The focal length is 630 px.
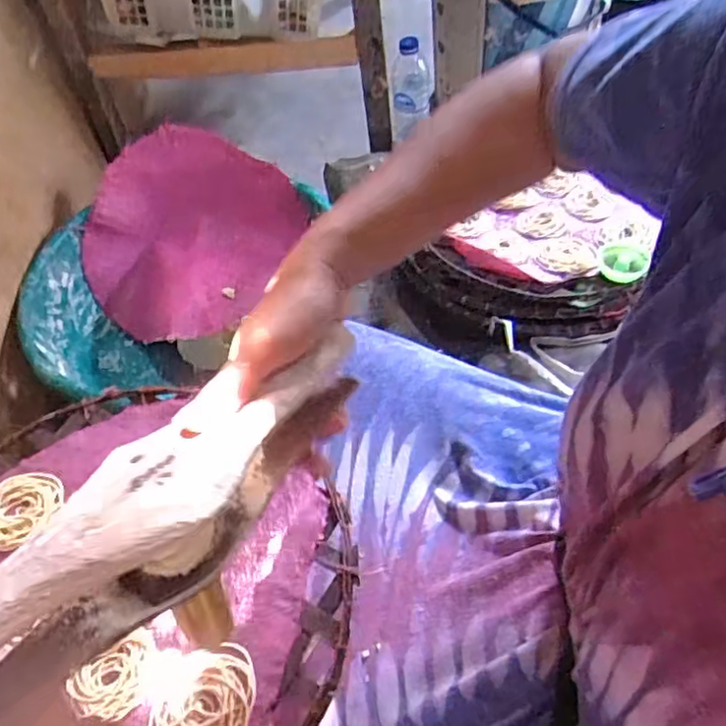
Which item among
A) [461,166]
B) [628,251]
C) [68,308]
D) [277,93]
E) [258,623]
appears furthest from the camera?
[277,93]

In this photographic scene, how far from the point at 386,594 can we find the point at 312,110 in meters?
1.11

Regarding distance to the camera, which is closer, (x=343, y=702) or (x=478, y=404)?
(x=343, y=702)

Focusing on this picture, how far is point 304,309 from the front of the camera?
14.17 inches

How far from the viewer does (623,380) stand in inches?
13.32

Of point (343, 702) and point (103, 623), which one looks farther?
point (343, 702)

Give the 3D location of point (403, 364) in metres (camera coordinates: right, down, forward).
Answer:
(0.042, 0.002, 0.646)

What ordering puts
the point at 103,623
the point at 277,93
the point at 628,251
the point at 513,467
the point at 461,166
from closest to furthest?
1. the point at 103,623
2. the point at 461,166
3. the point at 513,467
4. the point at 628,251
5. the point at 277,93

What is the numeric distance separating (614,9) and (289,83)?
663 mm

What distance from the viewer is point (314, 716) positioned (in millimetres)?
429

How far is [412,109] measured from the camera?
1.09 m

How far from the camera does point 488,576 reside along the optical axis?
1.679ft

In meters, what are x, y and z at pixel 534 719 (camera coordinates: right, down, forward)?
(0.119, 0.247, 0.439)

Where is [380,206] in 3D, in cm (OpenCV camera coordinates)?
(1.1, -9.8, 39.4)

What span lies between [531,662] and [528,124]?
14.74 inches

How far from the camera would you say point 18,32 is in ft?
3.02

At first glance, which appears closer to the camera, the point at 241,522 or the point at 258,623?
the point at 241,522

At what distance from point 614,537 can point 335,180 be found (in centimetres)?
80.3

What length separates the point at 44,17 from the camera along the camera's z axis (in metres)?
0.95

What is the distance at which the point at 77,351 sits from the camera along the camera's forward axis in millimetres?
897

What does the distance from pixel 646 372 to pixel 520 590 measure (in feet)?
0.80

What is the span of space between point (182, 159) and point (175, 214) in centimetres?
8.3

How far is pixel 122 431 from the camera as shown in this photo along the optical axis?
1.977 feet
